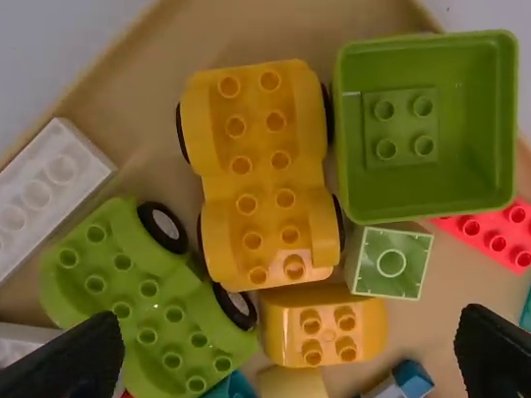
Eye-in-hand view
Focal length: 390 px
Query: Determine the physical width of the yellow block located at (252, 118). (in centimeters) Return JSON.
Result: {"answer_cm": 5.1}
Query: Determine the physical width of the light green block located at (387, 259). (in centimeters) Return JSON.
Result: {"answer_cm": 3.6}
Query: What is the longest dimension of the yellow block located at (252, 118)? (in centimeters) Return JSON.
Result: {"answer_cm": 9.4}
